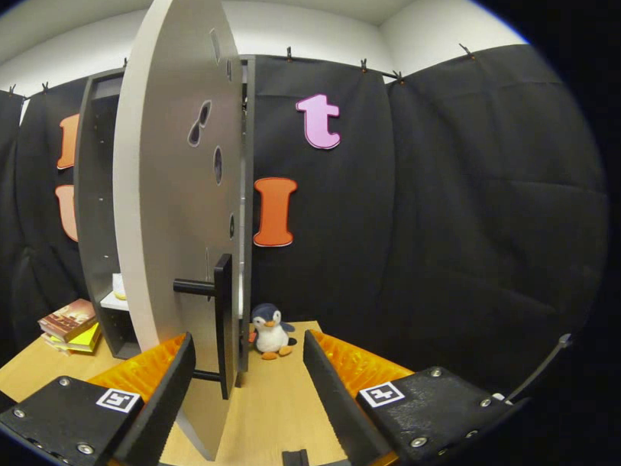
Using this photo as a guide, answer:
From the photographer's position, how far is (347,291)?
109.6cm

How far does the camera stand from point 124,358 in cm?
42.5

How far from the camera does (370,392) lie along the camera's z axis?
0.252ft

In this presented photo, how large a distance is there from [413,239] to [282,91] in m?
0.889

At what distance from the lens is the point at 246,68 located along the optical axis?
1.237 feet

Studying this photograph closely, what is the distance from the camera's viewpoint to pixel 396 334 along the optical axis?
105.7cm

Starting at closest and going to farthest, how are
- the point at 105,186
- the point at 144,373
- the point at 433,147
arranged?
the point at 144,373
the point at 105,186
the point at 433,147

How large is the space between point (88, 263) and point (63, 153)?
75.3 cm

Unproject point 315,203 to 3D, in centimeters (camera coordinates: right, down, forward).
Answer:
(2.5, -13.5, 101.0)

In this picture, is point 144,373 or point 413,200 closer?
point 144,373

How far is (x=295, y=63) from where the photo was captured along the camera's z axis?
876mm

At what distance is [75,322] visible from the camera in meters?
0.472

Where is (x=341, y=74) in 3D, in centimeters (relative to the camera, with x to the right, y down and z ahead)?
(19.8, -81.1, 92.0)

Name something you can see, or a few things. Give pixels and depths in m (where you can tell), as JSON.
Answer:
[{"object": "small plush penguin", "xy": [272, 331], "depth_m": 0.736}, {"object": "black bar handle", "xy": [222, 321]}]

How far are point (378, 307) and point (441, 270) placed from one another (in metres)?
0.382

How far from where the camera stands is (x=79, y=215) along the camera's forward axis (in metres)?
0.331

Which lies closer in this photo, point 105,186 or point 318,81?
point 105,186

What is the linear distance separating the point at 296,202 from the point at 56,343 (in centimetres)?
107.7
